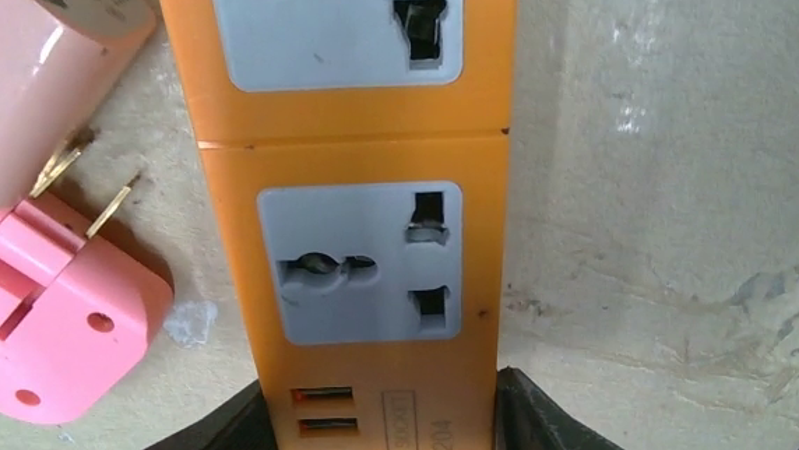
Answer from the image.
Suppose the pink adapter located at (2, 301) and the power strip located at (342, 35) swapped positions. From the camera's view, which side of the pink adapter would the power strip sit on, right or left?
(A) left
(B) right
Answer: A
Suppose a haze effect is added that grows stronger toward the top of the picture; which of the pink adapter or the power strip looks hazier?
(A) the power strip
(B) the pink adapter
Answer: A
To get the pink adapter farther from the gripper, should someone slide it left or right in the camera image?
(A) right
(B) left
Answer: B
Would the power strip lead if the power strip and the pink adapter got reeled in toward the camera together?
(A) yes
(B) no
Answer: A
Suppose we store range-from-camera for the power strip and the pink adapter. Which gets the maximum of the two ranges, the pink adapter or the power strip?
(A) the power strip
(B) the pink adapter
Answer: B
